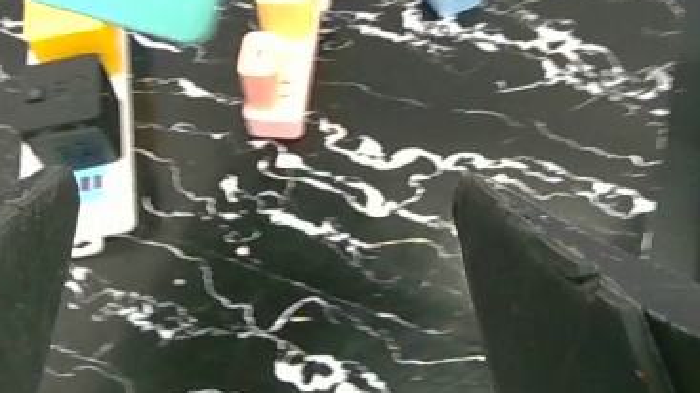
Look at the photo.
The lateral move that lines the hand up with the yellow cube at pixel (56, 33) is 17 cm to the left.
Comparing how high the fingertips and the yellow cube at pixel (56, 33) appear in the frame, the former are lower.
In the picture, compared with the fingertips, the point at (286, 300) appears lower.
